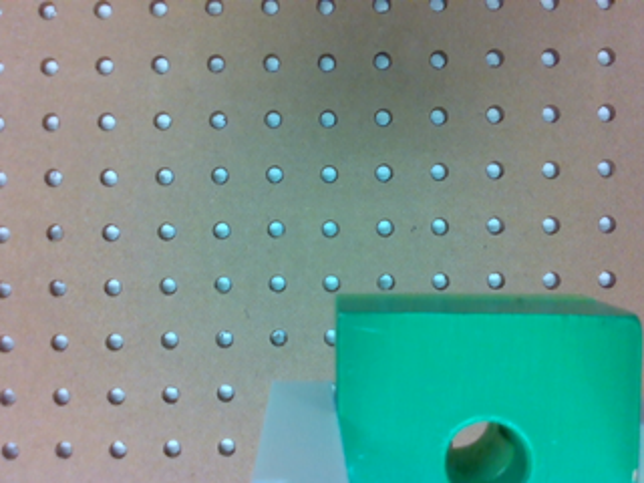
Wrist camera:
(1) How far from the camera would you say the point at <19, 170> is?
A: 11.2in B: 3.2in C: 21.0in D: 6.0in
Solution: A
(2) How far from the camera would you say the point at <125, 272> is?
A: 3.0in B: 1.5in C: 11.3in D: 5.8in
Solution: C
(3) How far from the camera would you say the point at <337, 91> is?
A: 99.3in B: 11.2in C: 23.1in D: 47.9in
Solution: B
(4) How far from the camera would you say the point at <530, 250> is?
A: 6.1in B: 11.3in
Solution: B
(5) How far from the camera would you say the point at <226, 250> is?
A: 18.2in B: 11.3in
Solution: B
